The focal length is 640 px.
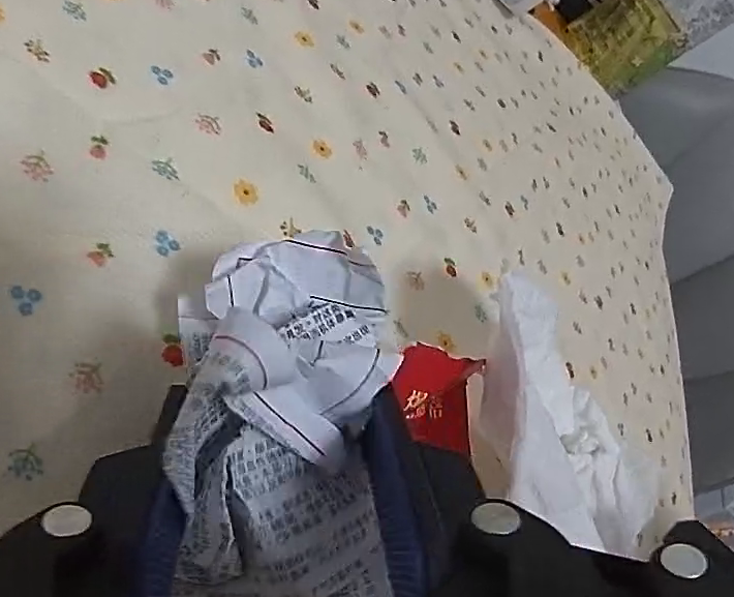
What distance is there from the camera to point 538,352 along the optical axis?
0.191m

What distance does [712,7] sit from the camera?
0.468 meters

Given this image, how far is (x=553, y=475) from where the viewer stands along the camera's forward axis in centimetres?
16.7

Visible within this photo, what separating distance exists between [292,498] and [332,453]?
1.1 centimetres

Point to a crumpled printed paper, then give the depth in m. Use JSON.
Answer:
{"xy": [288, 377], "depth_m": 0.111}

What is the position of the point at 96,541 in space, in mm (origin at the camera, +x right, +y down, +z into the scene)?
(-34, 33, 74)

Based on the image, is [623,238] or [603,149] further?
[603,149]

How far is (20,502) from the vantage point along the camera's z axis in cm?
10.7

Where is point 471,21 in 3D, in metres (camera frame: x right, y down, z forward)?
(0.071, -0.173, 0.374)

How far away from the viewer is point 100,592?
6.8 cm

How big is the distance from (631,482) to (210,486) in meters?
0.191

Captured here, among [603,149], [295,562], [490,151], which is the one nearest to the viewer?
[295,562]

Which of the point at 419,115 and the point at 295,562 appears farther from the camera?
the point at 419,115

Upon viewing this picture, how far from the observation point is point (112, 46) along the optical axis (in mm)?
164

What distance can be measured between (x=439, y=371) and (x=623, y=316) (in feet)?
0.782

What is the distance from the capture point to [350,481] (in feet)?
0.367

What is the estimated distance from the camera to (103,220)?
14.3 centimetres
